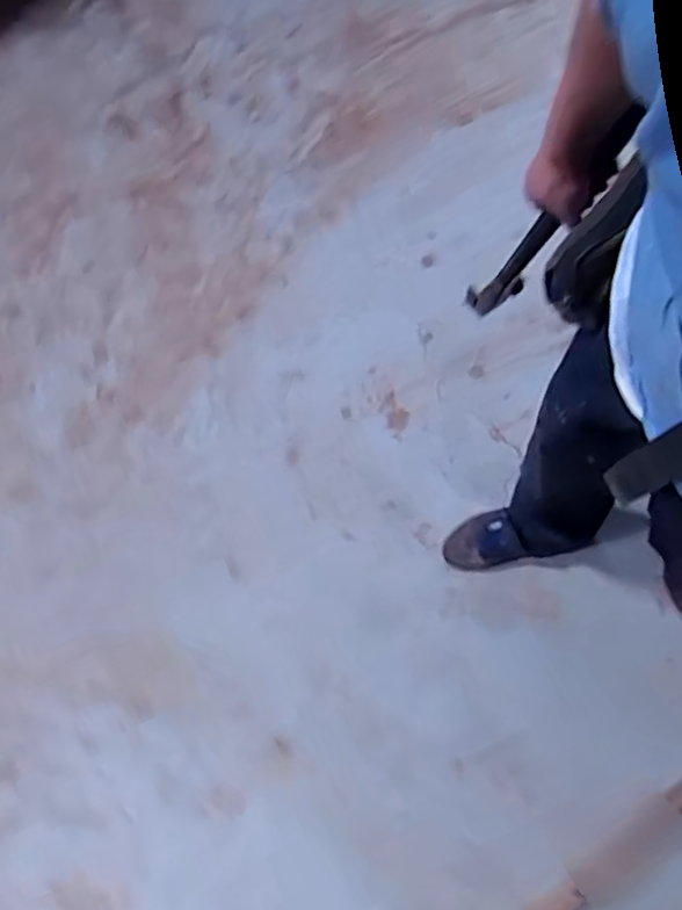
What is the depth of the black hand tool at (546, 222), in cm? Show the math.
Opposite edges: (645, 112), (470, 309)
Real span across the line of sight ≈ 27.9 cm
Span in pixels = sqrt((645 - 470)^2 + (309 - 112)^2) = 264 px
Focal length ≈ 720 px
Depth = focal length * real span / span in pixels = 720 * 27.9 / 264 = 76.1 cm
